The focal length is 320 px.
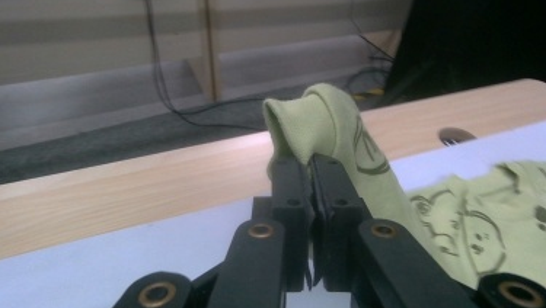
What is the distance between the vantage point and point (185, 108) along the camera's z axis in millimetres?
1458

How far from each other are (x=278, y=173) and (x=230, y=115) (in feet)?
4.496

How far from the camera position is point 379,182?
142mm

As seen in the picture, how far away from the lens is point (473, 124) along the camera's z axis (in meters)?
0.402

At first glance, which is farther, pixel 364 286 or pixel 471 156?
pixel 471 156

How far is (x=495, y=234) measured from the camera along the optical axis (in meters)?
0.246

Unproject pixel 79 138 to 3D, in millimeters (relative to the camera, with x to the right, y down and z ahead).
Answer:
(-780, -61, 1270)

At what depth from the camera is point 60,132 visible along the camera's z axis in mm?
1290

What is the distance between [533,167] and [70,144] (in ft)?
4.639

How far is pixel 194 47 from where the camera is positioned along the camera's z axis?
1268mm

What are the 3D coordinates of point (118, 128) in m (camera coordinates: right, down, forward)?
(-0.651, -0.107, 1.332)

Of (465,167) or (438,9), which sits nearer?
(465,167)

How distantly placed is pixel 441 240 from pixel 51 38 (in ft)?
4.092

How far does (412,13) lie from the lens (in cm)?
114.0

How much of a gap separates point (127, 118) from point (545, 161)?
141.0cm

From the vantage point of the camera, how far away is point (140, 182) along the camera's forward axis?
0.301 metres

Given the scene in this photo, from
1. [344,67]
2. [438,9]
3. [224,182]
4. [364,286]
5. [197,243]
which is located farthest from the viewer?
[344,67]

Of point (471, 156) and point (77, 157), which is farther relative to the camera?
point (77, 157)

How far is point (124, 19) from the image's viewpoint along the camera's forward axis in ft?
3.549

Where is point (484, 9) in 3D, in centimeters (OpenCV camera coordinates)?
(74.0, -50.8, 110.7)

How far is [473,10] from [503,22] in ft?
0.335

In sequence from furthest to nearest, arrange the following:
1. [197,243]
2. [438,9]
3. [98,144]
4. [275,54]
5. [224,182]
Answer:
[275,54] > [98,144] > [438,9] > [224,182] > [197,243]

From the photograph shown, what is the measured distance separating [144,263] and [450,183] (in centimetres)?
26.1
